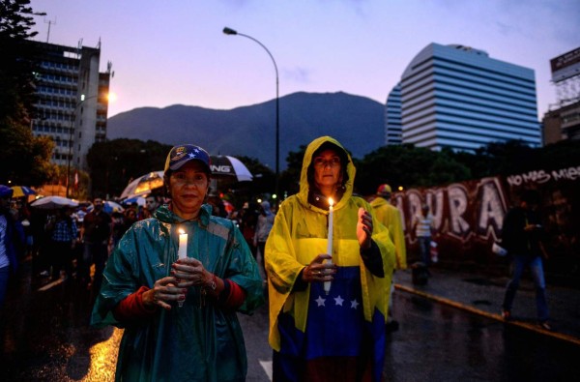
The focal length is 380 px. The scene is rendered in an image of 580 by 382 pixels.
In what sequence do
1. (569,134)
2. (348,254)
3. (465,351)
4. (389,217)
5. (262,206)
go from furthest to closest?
(569,134) → (262,206) → (389,217) → (465,351) → (348,254)

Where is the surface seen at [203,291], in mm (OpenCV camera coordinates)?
(-413, 480, 1814)

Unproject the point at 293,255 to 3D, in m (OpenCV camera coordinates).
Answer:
(0.02, 0.42, 2.44)

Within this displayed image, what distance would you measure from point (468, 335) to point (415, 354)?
4.47 feet

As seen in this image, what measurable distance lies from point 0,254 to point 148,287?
398 centimetres

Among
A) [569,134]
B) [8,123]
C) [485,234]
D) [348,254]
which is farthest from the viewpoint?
[569,134]

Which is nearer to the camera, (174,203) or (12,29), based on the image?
(174,203)

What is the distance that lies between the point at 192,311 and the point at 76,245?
11.8 m

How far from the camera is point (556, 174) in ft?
31.4

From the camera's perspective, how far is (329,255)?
186cm

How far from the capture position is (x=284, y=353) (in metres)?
2.29

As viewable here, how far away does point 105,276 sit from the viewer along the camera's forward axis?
179 cm

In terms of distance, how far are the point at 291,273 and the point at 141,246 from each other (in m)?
0.85

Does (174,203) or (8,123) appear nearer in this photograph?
(174,203)

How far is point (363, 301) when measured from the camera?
230cm

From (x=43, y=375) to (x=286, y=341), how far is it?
324 cm

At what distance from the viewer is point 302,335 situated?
2.28 metres

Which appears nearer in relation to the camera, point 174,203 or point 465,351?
point 174,203

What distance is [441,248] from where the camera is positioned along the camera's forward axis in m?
13.9

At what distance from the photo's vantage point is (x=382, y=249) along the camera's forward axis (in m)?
2.37

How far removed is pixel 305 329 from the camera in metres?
2.30

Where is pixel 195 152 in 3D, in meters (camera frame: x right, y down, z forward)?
(-0.50, -0.21, 2.03)

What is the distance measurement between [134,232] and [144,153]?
81.4 meters
